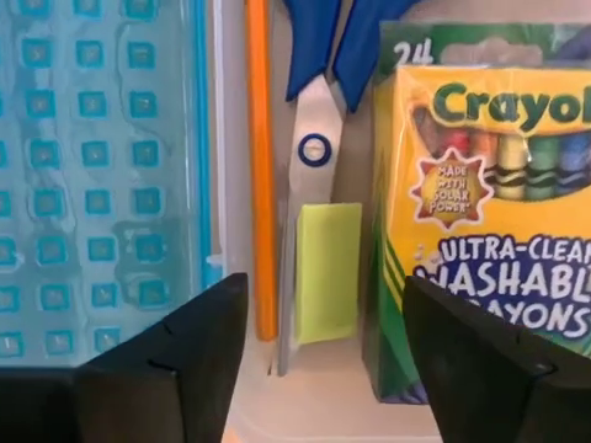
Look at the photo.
**If the camera pans steadily, which direction, left or right, makes the yellow-green crayon box at (x=510, y=211) drop out of view soonest?**
left

**Which way should I push the thin orange pencil at (x=260, y=160) to get it closer to the teal lid at (x=42, y=172): left or right, from the camera's view?**
left

**If this photo were rotated 90 degrees clockwise, would the teal lid at (x=42, y=172) be above or below the thin orange pencil at (x=260, y=160)?**
above

